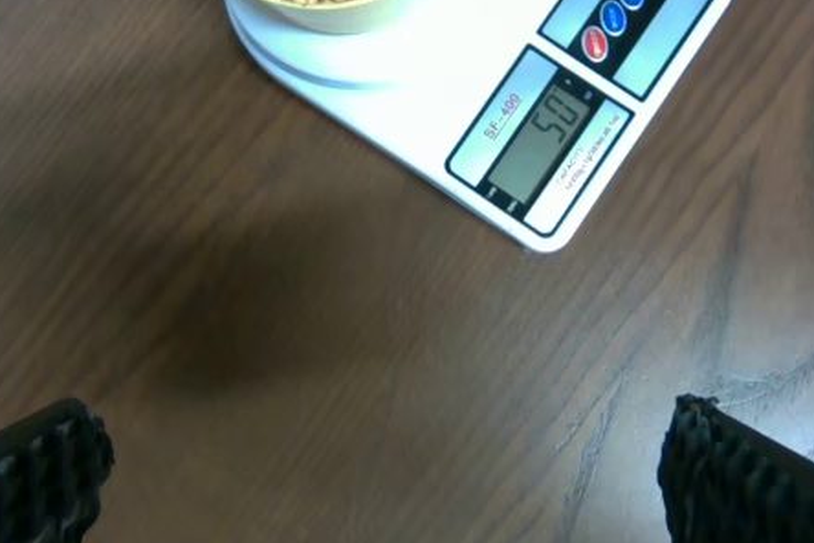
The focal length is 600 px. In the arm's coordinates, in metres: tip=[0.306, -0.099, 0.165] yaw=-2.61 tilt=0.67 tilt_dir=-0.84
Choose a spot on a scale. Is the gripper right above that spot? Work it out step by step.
Scale: pixel (505, 90)
Going straight down, the gripper lands at: (446, 386)
Gap right in the picture ≈ 0.028 m
Gap up in the picture ≈ 0.125 m
Picture right, in the arm's axes = (cos(yaw), sin(yaw)) = (cos(-2.61), sin(-2.61)) = (-0.862, -0.507)
Picture up, in the arm's axes = (-sin(yaw), cos(yaw)) = (0.507, -0.862)
Move = gap right · picture right + gap up · picture up = 0.028 · (-0.862, -0.507) + 0.125 · (0.507, -0.862) = (0.039, -0.122) m
Target = tip + move = (0.306, -0.099) + (0.039, -0.122) = (0.345, -0.221) m
Distance to move = √(0.039² + (-0.122)²) = 0.128 m
Lined up (within 0.02 m)? 0.128 ≥ 0.02, so no
